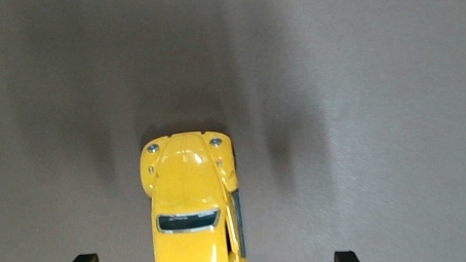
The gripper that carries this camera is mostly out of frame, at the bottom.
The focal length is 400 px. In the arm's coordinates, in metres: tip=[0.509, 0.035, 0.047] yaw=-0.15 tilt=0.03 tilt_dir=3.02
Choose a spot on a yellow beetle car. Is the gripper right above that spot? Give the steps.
Yellow beetle car: pixel (188, 175)
Spot straight below the gripper: (220, 246)
Gap right in the image ≈ -0.015 m
Gap up in the image ≈ 0.029 m
Image right, in the arm's axes = (cos(yaw), sin(yaw)) = (cos(-0.15), sin(-0.15)) = (0.989, -0.149)
Image up, in the arm's axes = (-sin(yaw), cos(yaw)) = (0.149, 0.989)
Move = gap right * image right + gap up * image up = -0.015 * (0.989, -0.149) + 0.029 * (0.149, 0.989) = (-0.011, 0.031) m
Target = tip + move = (0.509, 0.035) + (-0.011, 0.031) = (0.498, 0.066) m
Distance to move = sqrt((-0.011)^2 + 0.031^2) = 0.033 m
Lined up (within 0.02 m)? 0.033 >= 0.02, so no
